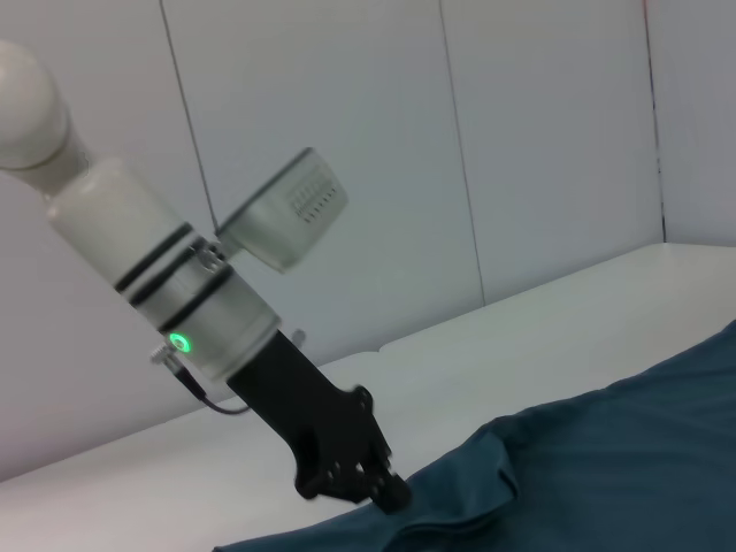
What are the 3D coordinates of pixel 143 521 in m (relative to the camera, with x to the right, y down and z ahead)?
(-0.209, 0.220, 0.634)

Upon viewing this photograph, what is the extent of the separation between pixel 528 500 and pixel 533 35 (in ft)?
2.443

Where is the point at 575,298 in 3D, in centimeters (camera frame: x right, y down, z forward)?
(30.1, 3.1, 104.6)

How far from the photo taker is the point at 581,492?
0.544 meters

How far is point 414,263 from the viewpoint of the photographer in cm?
102.6

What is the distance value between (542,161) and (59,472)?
2.629 feet

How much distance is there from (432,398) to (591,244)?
547 millimetres

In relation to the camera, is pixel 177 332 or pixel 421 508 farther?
pixel 421 508

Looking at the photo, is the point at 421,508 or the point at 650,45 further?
the point at 650,45

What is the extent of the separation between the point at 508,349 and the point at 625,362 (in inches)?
6.02

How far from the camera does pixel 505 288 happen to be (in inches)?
44.03

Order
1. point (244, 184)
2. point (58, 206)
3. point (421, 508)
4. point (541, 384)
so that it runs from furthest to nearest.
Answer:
point (244, 184) → point (541, 384) → point (421, 508) → point (58, 206)

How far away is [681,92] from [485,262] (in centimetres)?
43.0

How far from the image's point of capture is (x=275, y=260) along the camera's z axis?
457mm

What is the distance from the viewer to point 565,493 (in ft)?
1.793

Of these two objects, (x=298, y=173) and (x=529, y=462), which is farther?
(x=529, y=462)

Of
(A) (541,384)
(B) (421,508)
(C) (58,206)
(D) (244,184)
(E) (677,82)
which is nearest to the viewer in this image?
(C) (58,206)

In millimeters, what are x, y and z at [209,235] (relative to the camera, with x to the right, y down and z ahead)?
(-207, -54, 876)

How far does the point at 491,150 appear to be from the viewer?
3.462 feet

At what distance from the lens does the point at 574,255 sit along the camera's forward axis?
1.182 metres

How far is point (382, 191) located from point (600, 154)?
0.415m

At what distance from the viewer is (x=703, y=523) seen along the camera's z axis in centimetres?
48.3

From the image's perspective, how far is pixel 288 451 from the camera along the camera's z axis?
0.720 meters
